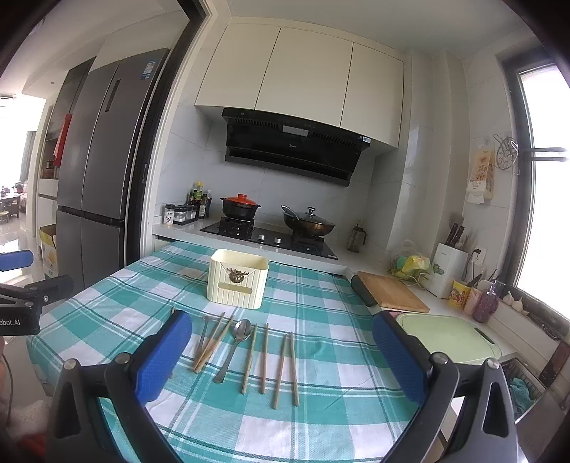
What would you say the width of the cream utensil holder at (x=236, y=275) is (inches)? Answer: 6.2
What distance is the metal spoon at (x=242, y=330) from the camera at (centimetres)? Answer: 47.7
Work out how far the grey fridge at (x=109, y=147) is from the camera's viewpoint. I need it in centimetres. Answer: 86.4
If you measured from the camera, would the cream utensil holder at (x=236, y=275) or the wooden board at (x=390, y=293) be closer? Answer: cream utensil holder
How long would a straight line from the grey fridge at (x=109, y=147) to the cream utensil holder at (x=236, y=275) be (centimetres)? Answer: 110.7
